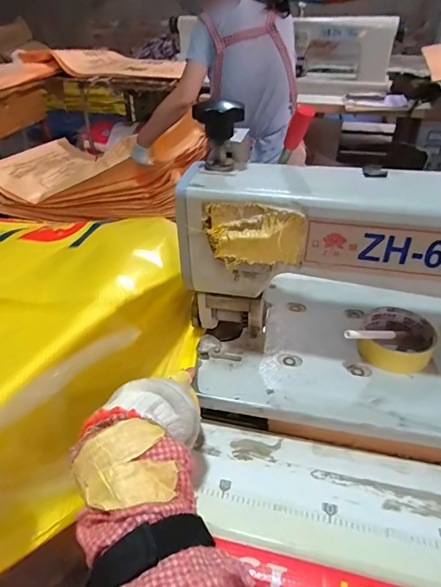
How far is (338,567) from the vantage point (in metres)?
0.332

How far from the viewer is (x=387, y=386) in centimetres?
41.9

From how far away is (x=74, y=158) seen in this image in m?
2.075

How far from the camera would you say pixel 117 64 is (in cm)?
224.3

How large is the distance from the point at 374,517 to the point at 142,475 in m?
0.243

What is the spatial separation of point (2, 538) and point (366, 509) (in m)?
0.304

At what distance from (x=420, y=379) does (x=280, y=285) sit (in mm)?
219

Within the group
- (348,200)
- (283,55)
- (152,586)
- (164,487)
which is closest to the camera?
(152,586)

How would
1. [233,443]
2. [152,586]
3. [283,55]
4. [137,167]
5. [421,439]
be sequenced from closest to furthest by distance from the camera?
[152,586] → [421,439] → [233,443] → [283,55] → [137,167]

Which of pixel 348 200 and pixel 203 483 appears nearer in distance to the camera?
pixel 348 200

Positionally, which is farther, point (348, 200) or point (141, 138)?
point (141, 138)

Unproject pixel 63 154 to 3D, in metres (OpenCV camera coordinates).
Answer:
(-0.817, -0.728, 2.063)

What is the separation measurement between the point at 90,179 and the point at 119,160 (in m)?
0.167

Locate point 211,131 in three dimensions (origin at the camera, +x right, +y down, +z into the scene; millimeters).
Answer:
(-8, -144, 351)

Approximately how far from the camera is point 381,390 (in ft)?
1.365

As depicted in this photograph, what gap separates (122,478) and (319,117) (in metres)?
2.139

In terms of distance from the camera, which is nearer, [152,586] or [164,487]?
[152,586]

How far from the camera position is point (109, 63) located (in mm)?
2247

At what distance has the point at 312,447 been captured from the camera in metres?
0.423

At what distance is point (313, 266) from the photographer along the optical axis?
366 millimetres

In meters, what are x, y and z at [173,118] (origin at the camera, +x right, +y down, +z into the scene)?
(-0.155, -0.585, 1.320)

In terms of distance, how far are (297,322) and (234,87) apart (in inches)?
42.81

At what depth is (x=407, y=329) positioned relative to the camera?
0.481 m
